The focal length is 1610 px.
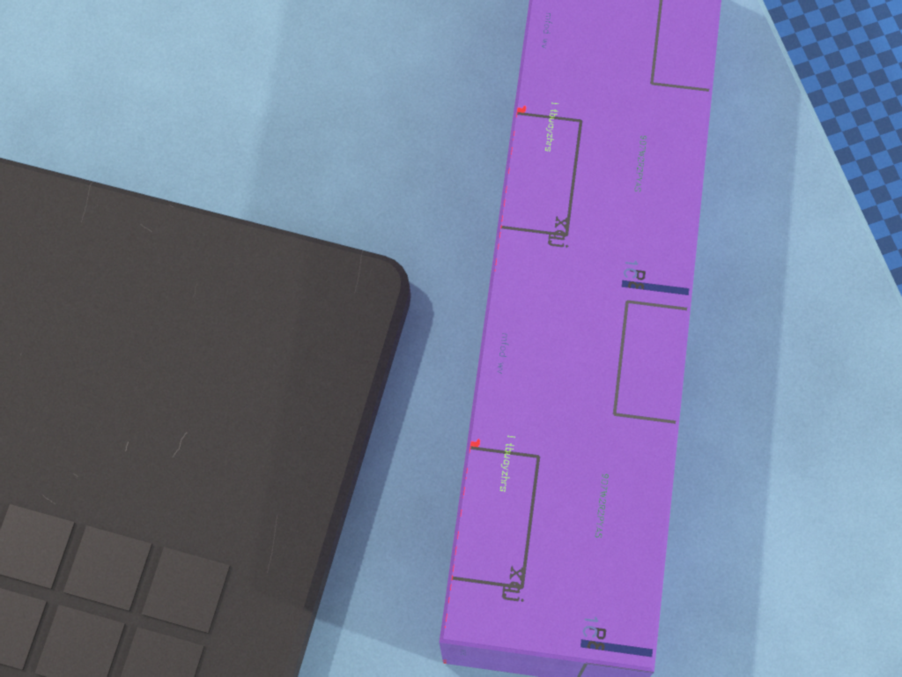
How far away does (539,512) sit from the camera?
0.345 metres

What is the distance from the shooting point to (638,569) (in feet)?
1.119

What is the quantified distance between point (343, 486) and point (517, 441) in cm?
5.0

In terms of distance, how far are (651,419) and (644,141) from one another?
66 mm

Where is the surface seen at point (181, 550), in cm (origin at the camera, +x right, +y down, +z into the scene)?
(-6.2, 4.9, 37.3)

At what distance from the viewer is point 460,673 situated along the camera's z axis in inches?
14.76

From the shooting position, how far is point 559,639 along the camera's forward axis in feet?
1.105

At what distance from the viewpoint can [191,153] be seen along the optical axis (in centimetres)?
41.6

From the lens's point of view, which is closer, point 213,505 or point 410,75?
point 213,505

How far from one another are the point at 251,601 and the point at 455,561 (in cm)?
5.5

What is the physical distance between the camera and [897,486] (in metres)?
0.386

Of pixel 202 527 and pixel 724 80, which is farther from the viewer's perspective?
pixel 724 80

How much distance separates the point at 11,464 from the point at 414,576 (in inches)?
3.88

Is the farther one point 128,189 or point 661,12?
point 128,189

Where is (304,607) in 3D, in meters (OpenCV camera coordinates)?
(-0.034, 0.061, 0.368)

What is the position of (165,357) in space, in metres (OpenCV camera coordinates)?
(-0.069, 0.005, 0.387)

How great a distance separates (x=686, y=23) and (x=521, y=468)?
0.115 meters

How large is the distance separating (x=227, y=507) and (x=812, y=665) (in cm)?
14.1

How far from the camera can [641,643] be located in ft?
1.103

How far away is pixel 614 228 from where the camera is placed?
365 millimetres

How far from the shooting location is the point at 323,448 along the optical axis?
38.0 centimetres
